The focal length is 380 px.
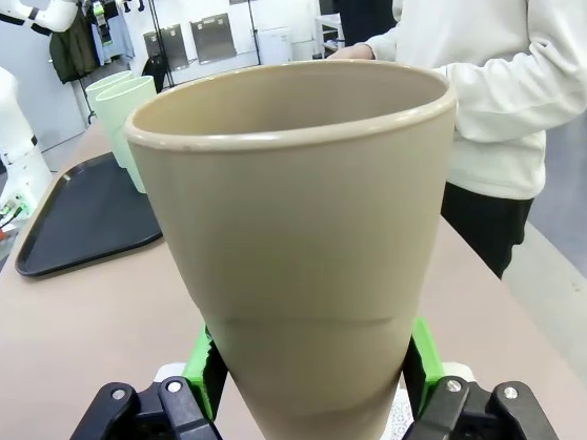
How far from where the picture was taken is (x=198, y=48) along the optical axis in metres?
3.833

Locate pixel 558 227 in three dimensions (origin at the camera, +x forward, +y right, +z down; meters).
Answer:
(1.570, 1.302, 0.031)

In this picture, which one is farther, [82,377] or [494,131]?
[494,131]

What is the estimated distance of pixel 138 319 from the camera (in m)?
0.341

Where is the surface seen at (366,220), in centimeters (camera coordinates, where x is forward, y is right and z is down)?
(6.9, 1.3, 0.0)

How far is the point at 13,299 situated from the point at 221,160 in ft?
1.622

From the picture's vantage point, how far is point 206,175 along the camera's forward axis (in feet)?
0.215

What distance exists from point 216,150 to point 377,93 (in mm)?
66

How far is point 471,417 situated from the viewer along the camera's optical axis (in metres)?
0.083

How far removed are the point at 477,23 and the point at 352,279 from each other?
0.521 m

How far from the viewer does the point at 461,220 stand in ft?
1.985

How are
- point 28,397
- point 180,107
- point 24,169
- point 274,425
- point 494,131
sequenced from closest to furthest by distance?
point 180,107, point 274,425, point 28,397, point 494,131, point 24,169

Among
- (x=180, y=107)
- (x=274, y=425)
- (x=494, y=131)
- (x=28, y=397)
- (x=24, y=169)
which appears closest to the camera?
(x=180, y=107)

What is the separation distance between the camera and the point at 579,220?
157.5 cm

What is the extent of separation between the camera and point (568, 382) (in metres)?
0.213

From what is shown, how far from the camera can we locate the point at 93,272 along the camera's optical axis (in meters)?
0.412

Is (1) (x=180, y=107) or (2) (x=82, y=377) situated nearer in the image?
(1) (x=180, y=107)

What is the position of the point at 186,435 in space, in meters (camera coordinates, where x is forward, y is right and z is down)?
(0.080, -0.026, 0.052)

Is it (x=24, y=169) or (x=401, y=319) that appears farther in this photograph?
(x=24, y=169)

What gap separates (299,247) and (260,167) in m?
0.017

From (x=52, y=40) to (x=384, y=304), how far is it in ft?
13.999

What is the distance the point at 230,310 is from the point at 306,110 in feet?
0.231

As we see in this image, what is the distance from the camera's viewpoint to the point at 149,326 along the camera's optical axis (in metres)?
0.334
